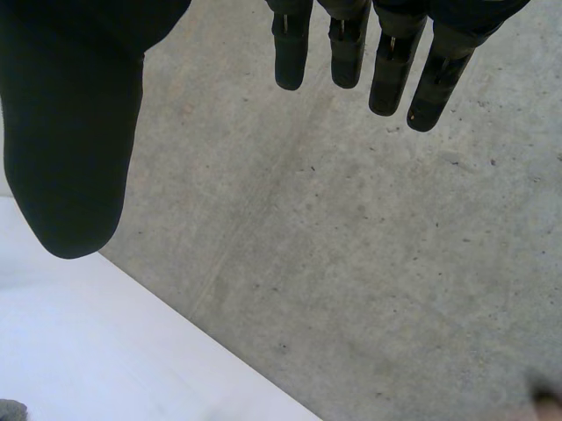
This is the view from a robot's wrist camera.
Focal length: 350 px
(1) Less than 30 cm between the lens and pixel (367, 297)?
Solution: nope
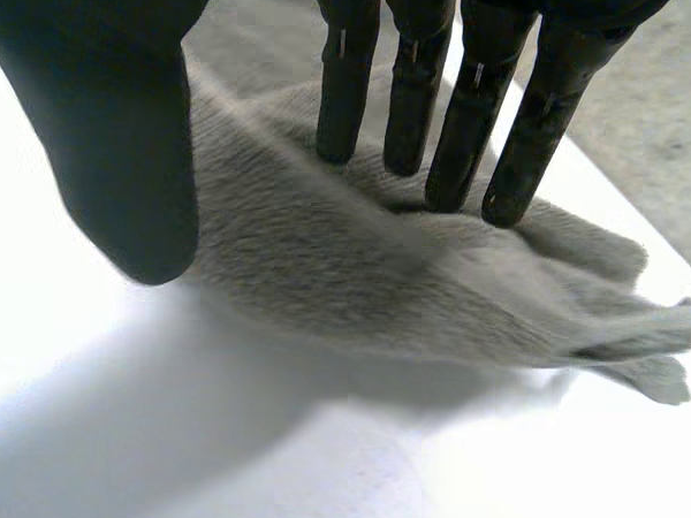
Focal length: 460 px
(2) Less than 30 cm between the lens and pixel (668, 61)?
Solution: nope
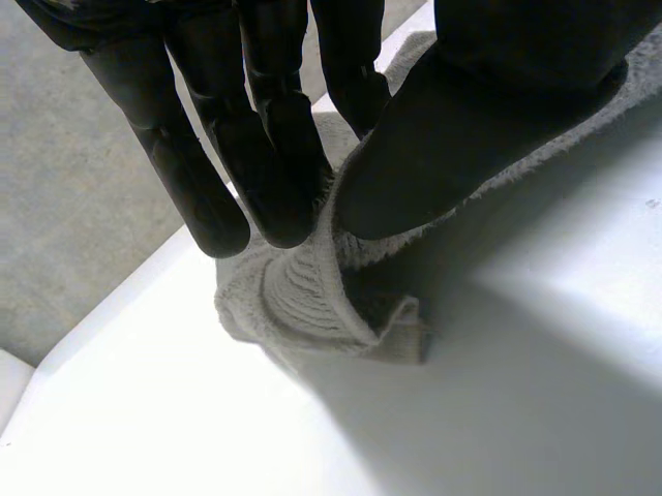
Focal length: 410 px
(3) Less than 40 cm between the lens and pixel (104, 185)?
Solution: nope
